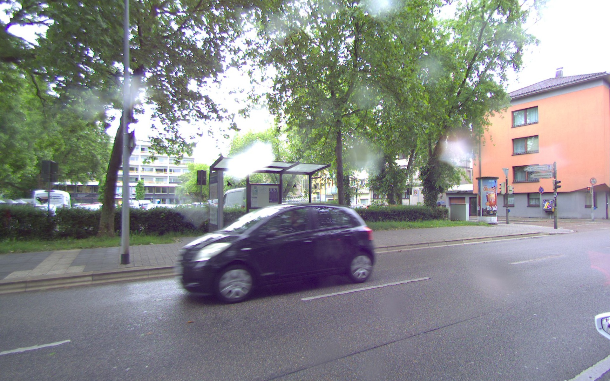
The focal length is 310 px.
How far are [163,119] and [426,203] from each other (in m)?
17.2

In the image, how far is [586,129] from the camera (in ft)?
90.1

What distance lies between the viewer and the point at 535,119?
3069 centimetres

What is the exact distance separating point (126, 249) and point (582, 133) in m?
35.5

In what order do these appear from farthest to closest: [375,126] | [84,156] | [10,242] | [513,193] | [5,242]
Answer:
[84,156], [513,193], [375,126], [5,242], [10,242]

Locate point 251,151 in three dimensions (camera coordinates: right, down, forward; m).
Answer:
(-7.42, -5.22, 41.31)

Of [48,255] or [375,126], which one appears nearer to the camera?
[48,255]

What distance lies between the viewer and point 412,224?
15877mm

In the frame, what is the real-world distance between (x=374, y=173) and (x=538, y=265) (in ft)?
61.4

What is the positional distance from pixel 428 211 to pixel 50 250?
779 inches

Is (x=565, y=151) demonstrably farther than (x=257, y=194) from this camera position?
Yes

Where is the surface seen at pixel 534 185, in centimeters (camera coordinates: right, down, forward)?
(2230, -72, 3076)

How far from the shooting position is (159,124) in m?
15.2

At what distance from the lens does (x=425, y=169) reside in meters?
21.1

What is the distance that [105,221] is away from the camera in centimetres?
1082

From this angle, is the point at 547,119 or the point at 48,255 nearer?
the point at 48,255

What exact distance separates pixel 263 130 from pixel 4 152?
24569 mm

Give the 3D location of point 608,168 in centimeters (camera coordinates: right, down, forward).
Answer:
(2848, -220, 2953)

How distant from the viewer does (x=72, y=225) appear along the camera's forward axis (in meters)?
11.1

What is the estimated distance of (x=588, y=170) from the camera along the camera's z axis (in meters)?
27.3

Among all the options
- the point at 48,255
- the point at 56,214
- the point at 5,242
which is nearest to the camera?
the point at 48,255

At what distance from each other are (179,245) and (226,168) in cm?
410

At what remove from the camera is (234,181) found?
66.3 m
